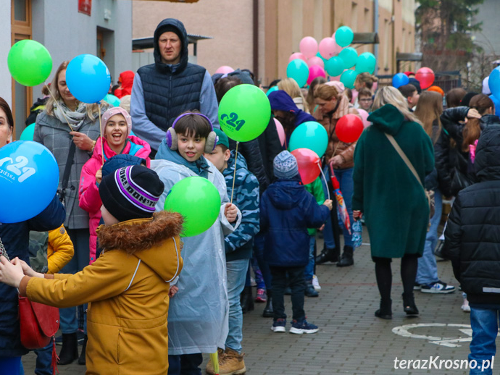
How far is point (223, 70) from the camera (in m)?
11.70
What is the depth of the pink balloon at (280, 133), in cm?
819.5
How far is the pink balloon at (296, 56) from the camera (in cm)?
1489.8
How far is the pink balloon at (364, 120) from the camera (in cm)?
1090.6
